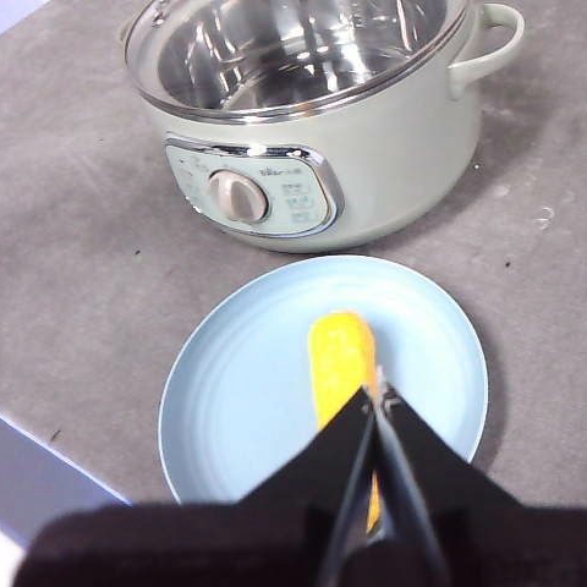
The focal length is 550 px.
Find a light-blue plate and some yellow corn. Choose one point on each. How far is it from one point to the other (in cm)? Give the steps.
Light-blue plate: pixel (237, 416), depth ≈ 35.3 cm
Yellow corn: pixel (340, 341), depth ≈ 32.8 cm
Offset across the image ≈ 8.4 cm
Depth offset = 35.3 − 32.8 = 2.5 cm
Straight-line distance = √(offset across the image² + depth offset²) = √(8.4² + 2.5²) = 8.8 cm
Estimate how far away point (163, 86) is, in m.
0.37
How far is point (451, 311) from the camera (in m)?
0.35
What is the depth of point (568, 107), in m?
0.48
